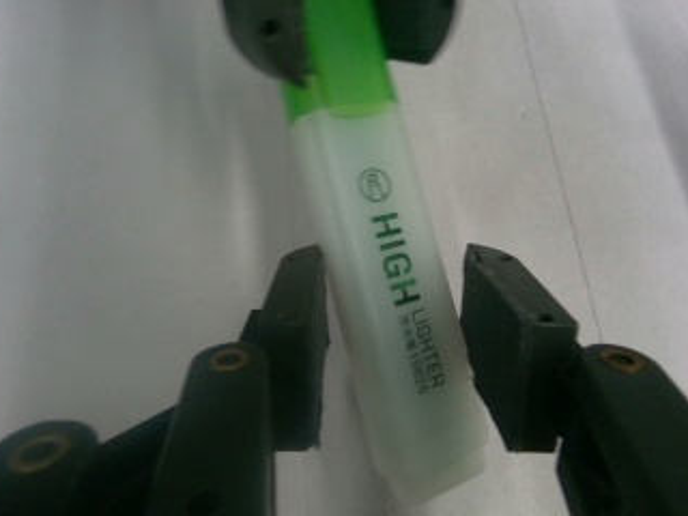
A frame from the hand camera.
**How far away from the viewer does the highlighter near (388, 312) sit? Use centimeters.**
That's 8.8 centimeters.

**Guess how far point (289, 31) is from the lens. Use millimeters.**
83 millimeters or so.

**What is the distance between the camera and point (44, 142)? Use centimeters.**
Point (44, 142) sits about 14.0 centimeters away.

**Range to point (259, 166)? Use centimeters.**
It's 14.7 centimeters away.

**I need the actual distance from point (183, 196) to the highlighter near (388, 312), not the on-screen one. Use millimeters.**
Best guess: 82 millimeters.

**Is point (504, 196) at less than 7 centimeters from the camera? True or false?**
False.

